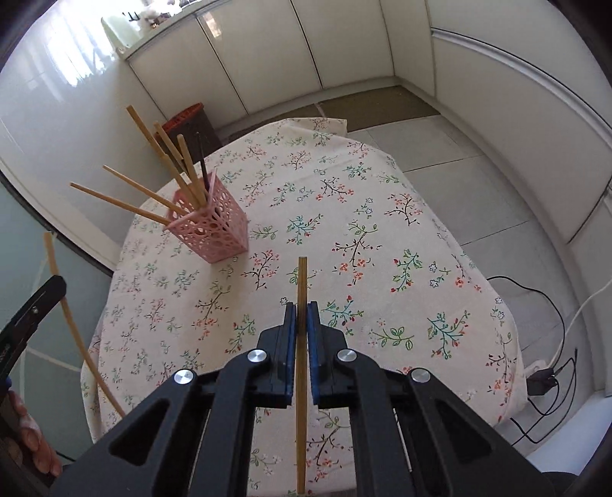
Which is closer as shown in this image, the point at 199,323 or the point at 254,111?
the point at 199,323

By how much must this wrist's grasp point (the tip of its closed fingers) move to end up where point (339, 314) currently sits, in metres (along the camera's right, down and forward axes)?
(0.038, 0.028, 0.108)

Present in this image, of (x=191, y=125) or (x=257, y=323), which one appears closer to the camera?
(x=257, y=323)

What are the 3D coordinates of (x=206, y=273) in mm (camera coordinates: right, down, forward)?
(-140, 31, 325)

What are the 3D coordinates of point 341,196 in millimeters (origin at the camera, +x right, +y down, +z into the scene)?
(55, -78, 320)

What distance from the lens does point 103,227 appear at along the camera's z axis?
20.93 inches

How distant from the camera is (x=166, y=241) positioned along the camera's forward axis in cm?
40.3

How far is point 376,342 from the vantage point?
0.210 m

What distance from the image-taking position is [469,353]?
17.0 cm

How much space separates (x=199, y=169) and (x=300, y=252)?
0.361 meters

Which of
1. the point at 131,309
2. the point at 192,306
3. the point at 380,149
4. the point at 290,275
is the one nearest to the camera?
the point at 290,275

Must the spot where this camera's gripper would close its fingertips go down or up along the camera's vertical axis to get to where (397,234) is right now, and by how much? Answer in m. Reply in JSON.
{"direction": "up", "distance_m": 0.057}

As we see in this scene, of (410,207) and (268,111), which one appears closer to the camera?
(410,207)

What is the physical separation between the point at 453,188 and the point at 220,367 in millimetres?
705

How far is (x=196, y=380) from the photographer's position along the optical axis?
0.060m

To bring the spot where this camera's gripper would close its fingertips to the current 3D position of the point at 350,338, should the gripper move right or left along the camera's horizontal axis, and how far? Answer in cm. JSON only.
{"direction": "right", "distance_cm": 4.8}

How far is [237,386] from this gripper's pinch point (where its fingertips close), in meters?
0.073

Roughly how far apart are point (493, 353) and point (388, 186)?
24.9 centimetres

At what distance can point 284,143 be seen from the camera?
1.432 feet

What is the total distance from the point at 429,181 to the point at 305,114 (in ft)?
2.349

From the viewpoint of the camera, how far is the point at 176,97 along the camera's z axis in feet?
2.815

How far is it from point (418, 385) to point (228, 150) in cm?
53.8

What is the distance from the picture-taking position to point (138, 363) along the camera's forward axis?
0.277m

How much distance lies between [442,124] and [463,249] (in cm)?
59.2

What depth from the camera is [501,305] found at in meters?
0.193

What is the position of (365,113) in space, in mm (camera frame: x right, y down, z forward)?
(283, -618, 888)

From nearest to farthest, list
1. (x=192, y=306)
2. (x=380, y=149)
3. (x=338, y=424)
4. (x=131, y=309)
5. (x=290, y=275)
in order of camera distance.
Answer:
(x=338, y=424), (x=290, y=275), (x=192, y=306), (x=131, y=309), (x=380, y=149)
